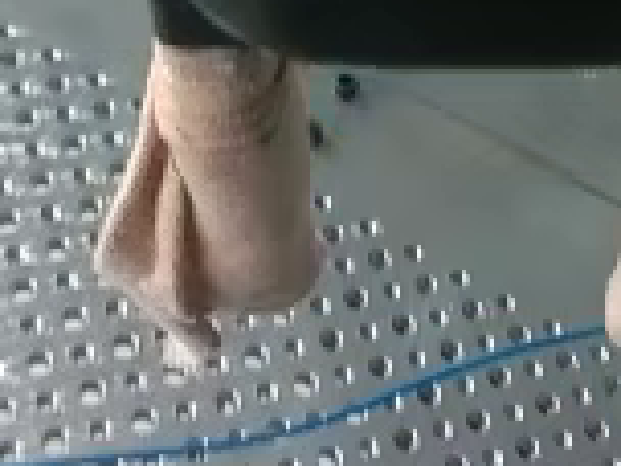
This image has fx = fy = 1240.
Report the depth value at the surface at 63,210. Tell me briefly. The camera is 0.455 m from the surface at 63,210.
Distance of the surface at 124,83 from the lens? Tell me briefly. It's about 0.487 m away.
Estimate the distance that separates the surface at 124,83 and the surface at 463,145. Tell me briefly. Roughly 0.136 m in a straight line.
how far away is the surface at 590,96 from the camera in this shot
Tell me briefly. 0.524 m.
Taking 1.1 m as the threshold, is the surface at 63,100 beyond it from the camera? No
Estimate the distance between the camera and the surface at 463,145. Tell me briefly. 0.499 m, roughly.
Estimate depth: the surface at 381,132. Tell me briefly. Around 0.495 m.
